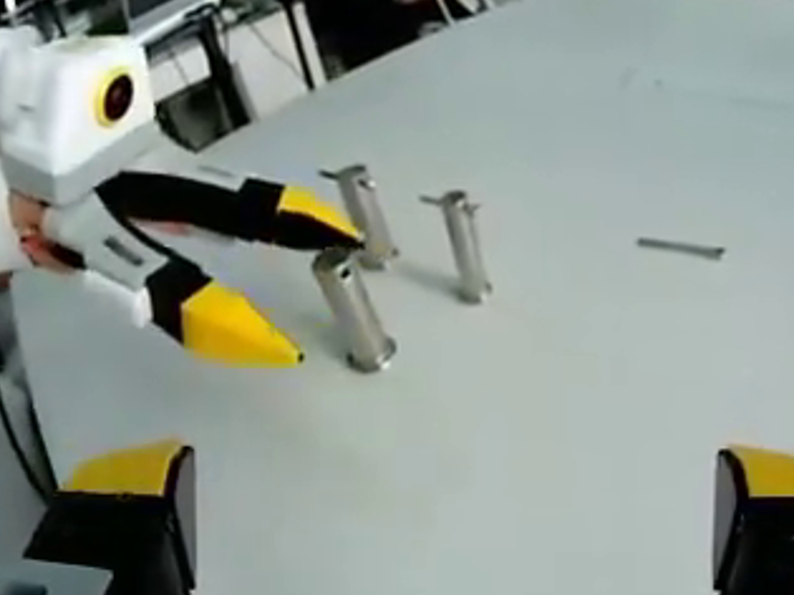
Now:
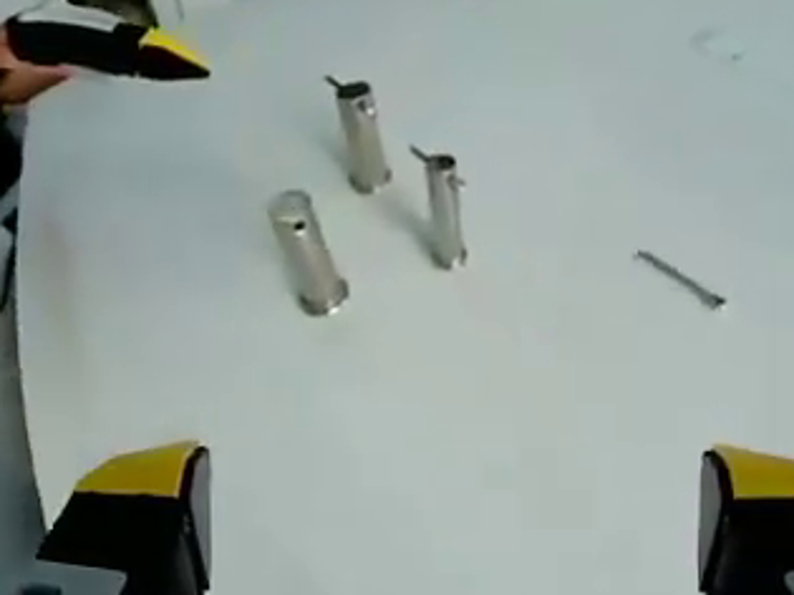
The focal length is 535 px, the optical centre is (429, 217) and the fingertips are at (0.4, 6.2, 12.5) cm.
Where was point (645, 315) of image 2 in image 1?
[662, 281]
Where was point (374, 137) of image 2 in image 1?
[378, 217]
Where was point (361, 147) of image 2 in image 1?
[368, 229]
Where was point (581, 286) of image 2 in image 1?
[598, 279]
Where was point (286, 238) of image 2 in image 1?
[333, 294]
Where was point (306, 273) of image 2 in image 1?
[355, 332]
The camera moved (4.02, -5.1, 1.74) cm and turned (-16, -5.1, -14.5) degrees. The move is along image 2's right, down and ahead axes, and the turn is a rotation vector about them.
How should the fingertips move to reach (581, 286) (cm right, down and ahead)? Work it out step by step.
In image 1: (598, 279)
Lens distortion: small
Corrected for the turn = (598, 279) rotated by (16, 5.1, 14.5) degrees = (648, 178)
Shift in y = 178 - 286 = -108 px
Pixels from centre = 178 - 217 = -39 px
Depth = (focal length * move down - pixels from centre * move ahead) / shift = (535 * (-5.1) - (-39) * 1.74) / (-108) = (-2728.5 - (-67.86)) / (-108) = -2660.64 / (-108) = 24.6 cm
Right of the camera ≈ 7.2 cm
Down from the camera ≈ 3.2 cm
Offset = (right, down, depth) - fingertips = (7.2, 3.2, 24.6) - (0.4, 6.2, 12.5) = (6.8, -3.0, 12.1) cm
Between the fingers? no
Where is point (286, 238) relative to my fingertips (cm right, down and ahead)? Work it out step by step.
In image 1: (333, 294)
Lens distortion: small
Corrected for the turn = (333, 294) rotated by (16, 5.1, 14.5) degrees = (384, 125)
Shift in y = 125 - 238 = -113 px
Pixels from centre = 125 - 217 = -92 px
Depth = (focal length * move down - pixels from centre * move ahead) / shift = (535 * (-5.1) - (-92) * 1.74) / (-113) = (-2728.5 - (-160.08)) / (-113) = -2568.42 / (-113) = 22.7 cm
Right of the camera = (x - centre x) * depth / focal length = (286 - 429) * 22.7 / 535 = -6.1 cm
Down from the camera = (y - centre y) * depth / focal length = (238 - 217) * 22.7 / 535 = 0.9 cm
Offset = (right, down, depth) - fingertips = (-6.1, 0.9, 22.7) - (0.4, 6.2, 12.5) = (-6.5, -5.3, 10.2) cm
Between the fingers? no
